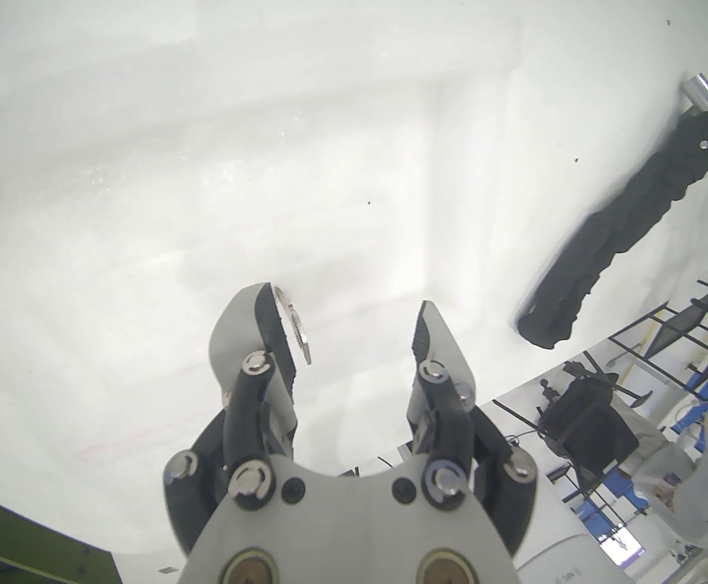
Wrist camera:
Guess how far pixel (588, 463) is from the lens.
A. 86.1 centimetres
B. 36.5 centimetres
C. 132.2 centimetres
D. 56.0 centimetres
C
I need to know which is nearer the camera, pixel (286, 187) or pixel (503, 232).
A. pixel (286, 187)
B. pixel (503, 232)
A
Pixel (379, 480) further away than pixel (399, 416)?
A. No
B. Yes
A
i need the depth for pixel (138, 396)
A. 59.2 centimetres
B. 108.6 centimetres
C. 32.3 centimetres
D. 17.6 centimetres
D
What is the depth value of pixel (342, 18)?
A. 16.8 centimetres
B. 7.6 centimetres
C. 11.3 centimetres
C
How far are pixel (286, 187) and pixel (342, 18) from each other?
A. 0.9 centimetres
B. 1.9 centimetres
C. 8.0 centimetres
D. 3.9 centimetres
C
